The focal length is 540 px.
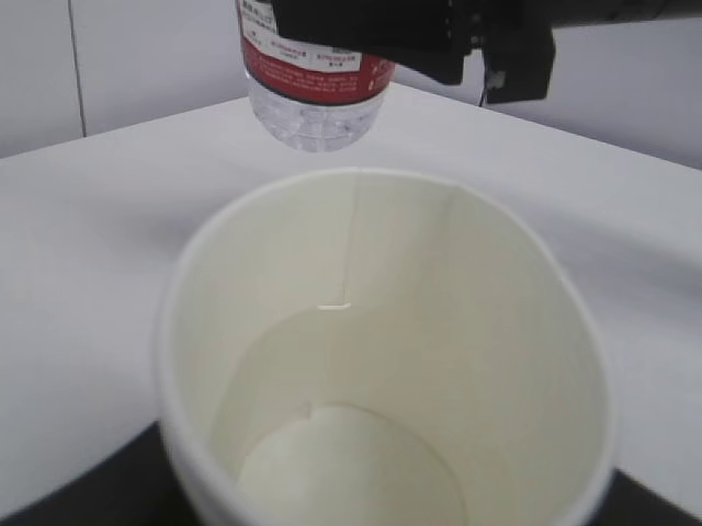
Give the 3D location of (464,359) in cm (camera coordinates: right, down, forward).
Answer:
(2.6, 2.6, 12.3)

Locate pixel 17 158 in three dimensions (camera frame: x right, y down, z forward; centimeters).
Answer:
(-21.7, -5.6, 35.4)

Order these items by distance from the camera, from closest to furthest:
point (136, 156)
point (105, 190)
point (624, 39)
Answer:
point (105, 190) < point (136, 156) < point (624, 39)

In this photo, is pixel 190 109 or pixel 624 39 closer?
pixel 190 109

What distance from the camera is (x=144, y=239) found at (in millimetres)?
293

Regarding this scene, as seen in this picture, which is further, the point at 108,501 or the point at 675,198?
the point at 675,198

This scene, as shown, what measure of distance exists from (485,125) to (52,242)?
1.472 feet

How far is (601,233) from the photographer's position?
38.6 centimetres

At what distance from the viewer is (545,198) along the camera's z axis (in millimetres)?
430

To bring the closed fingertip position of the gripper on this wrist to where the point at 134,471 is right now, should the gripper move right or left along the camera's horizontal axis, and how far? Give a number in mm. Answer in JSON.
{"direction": "left", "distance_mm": 33}

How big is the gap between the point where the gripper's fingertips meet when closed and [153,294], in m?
0.164

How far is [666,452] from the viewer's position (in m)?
0.217

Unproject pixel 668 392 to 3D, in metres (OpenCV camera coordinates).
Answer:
(0.145, 0.067, 0.248)

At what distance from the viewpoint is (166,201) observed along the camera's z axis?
0.333m

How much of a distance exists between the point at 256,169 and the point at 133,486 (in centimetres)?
33.7

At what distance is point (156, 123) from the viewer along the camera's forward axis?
441mm

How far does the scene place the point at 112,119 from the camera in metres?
0.441

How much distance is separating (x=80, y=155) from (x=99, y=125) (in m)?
0.070

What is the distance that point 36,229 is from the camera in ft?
0.941

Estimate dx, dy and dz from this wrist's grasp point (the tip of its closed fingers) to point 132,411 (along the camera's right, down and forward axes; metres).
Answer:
(-0.081, 0.028, 0.075)

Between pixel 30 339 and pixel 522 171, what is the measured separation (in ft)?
1.296

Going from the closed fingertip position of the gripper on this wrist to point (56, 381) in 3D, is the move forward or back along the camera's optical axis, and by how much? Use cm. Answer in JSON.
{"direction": "forward", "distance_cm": 8.2}

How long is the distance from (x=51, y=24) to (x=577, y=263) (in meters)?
0.385

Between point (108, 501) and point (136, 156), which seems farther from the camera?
point (136, 156)

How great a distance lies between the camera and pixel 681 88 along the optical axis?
1.867 ft

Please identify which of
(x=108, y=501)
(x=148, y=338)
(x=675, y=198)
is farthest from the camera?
(x=675, y=198)

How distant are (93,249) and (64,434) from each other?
11.9 cm
